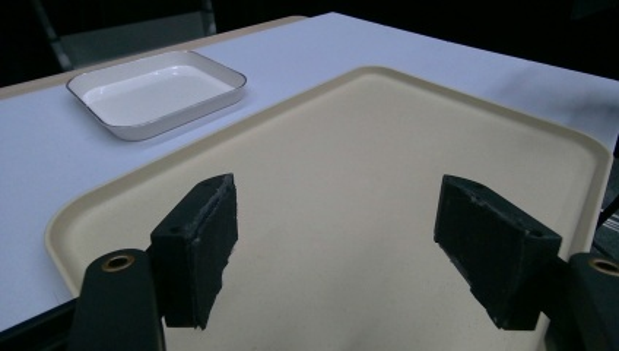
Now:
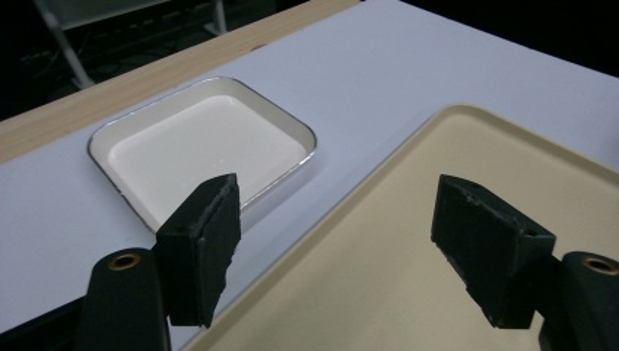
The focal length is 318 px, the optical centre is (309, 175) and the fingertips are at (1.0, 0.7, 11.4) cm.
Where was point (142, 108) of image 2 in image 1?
[113, 66]
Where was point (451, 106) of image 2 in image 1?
[366, 66]
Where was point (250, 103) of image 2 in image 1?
[204, 68]
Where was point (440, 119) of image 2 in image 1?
[354, 75]
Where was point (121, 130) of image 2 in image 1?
[95, 81]
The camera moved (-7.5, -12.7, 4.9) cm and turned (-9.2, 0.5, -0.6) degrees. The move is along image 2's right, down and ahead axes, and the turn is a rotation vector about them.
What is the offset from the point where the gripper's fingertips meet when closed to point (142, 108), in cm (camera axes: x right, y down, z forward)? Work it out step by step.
Match in image 1: (113, 66)
Lens distortion: small
With the camera's turn undone = (113, 66) rotated by (9.2, -0.5, 0.6) degrees = (96, 2)
Parallax in y = 2 − 108 = -106 px
Pixels from centre = 2 − 175 = -173 px
Depth = (focal length × move down − pixels from centre × move ahead) ÷ parallax = (318 × (-12.7) − (-173) × 4.9) ÷ (-106) = (-4038.6 − (-847.7)) ÷ (-106) = -3190.9 ÷ (-106) = 30.1 cm
Right of the camera ≈ -16.0 cm
Down from the camera ≈ -6.4 cm
Offset = (right, down, depth) − fingertips = (-16.0, -6.4, 30.1) − (1.0, 0.7, 11.4) = (-17.0, -7.1, 18.7) cm
Is that point where the fingertips would close? no
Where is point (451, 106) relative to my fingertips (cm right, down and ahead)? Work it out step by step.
Match in image 1: (366, 66)
Lens distortion: small
With the camera's turn undone = (366, 66) rotated by (9.2, -0.5, 0.6) degrees = (369, 6)
Parallax in y = 6 − 106 = -100 px
Pixels from centre = 6 − 175 = -169 px
Depth = (focal length × move down − pixels from centre × move ahead) ÷ parallax = (318 × (-12.7) − (-169) × 4.9) ÷ (-100) = (-4038.6 − (-828.1)) ÷ (-100) = -3210.5 ÷ (-100) = 32.1 cm
Right of the camera ≈ 14.4 cm
Down from the camera ≈ -7.1 cm
Offset = (right, down, depth) − fingertips = (14.4, -7.1, 32.1) − (1.0, 0.7, 11.4) = (13.4, -7.8, 20.7) cm
Is that point where the fingertips would close? no
